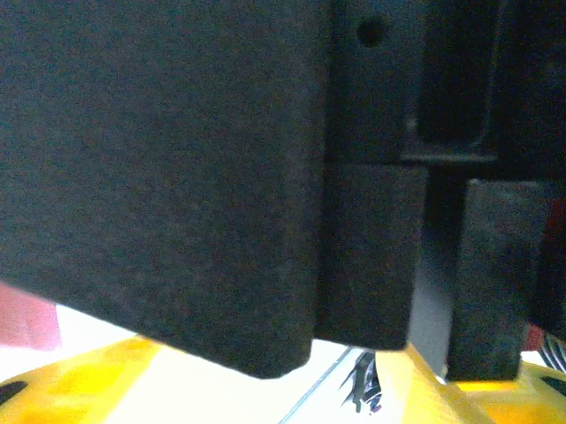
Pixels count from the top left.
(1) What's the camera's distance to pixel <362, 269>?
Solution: 33 mm
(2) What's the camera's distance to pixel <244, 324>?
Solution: 29 mm
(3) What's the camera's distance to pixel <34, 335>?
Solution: 93 mm
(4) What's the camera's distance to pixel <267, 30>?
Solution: 23 mm
